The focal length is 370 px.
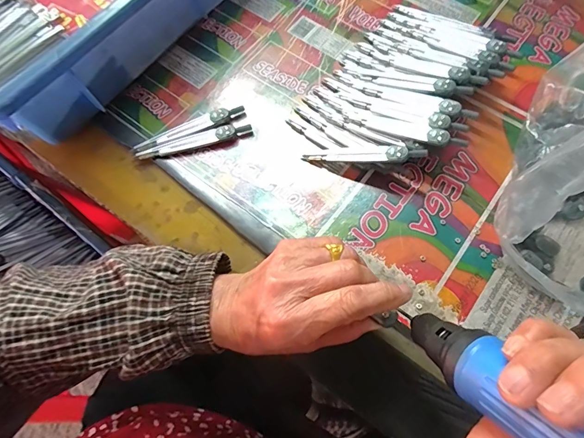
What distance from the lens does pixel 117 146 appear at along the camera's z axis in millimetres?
373

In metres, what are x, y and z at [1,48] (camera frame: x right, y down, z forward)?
(-0.291, -0.172, 0.406)

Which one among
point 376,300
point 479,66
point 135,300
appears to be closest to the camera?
point 376,300

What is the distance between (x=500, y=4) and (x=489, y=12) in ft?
0.063

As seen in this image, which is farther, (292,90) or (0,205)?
(0,205)

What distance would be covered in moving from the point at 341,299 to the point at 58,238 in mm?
436

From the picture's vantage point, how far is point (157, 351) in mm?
259

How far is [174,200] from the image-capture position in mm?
347

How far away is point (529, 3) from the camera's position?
0.384m

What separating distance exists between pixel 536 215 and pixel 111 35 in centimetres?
39.0

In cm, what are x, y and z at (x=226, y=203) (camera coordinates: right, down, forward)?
(-5.7, -1.3, 33.6)

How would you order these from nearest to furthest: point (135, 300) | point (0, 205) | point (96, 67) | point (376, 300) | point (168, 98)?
point (376, 300)
point (135, 300)
point (96, 67)
point (168, 98)
point (0, 205)

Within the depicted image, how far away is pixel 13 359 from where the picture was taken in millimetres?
262

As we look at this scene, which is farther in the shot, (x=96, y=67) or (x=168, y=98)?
(x=168, y=98)

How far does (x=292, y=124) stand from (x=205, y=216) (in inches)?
4.79

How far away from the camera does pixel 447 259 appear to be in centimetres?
29.5

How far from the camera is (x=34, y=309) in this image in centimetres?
26.7

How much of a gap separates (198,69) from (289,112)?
0.377 feet

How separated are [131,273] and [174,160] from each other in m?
0.131

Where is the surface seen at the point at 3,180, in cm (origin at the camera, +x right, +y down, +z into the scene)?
(-39.1, -5.3, 55.0)

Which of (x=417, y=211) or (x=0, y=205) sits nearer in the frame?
(x=417, y=211)

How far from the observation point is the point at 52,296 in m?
0.279

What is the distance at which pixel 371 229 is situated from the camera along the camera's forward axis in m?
0.311
